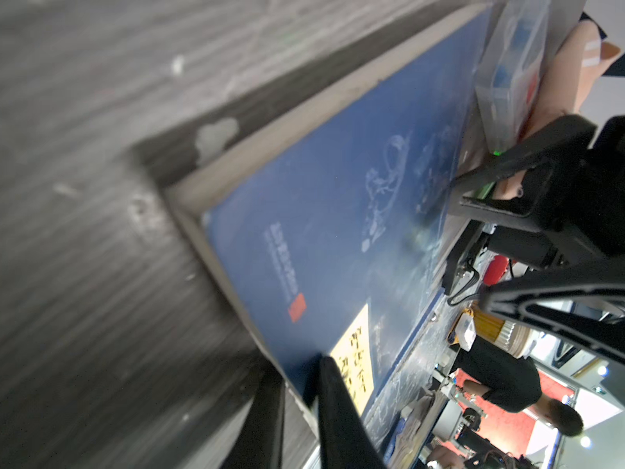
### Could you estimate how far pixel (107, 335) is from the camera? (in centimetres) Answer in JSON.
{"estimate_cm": 4.6}

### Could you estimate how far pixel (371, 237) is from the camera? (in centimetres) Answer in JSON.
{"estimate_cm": 9.4}

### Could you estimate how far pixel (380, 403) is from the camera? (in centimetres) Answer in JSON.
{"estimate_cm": 26.7}

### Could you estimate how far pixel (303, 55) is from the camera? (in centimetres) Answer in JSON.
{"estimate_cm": 5.3}

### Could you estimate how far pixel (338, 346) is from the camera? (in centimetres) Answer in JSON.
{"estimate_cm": 10.6}

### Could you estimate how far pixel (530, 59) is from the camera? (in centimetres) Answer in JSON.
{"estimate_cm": 14.1}

